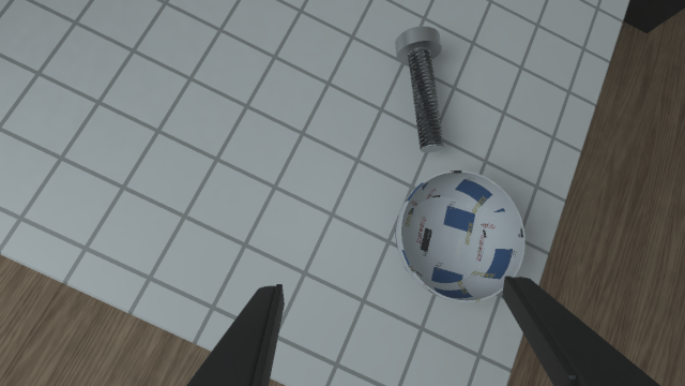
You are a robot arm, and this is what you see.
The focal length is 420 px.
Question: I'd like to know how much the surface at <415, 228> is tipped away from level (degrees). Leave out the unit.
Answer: 0

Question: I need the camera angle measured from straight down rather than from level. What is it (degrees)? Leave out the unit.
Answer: 14

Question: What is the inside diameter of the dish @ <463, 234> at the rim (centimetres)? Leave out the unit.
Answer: 9.4

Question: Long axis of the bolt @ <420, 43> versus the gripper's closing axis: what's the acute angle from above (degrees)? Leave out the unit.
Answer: 87

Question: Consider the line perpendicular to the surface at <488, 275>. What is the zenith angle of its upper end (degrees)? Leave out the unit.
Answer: 67

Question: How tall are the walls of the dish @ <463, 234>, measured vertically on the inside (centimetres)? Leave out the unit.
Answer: 3.8

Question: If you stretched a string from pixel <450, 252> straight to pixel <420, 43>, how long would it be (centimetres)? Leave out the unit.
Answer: 17.2

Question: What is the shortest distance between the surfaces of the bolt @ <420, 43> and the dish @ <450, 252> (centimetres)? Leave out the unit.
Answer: 2.4

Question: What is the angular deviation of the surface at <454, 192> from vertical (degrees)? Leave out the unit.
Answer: 29

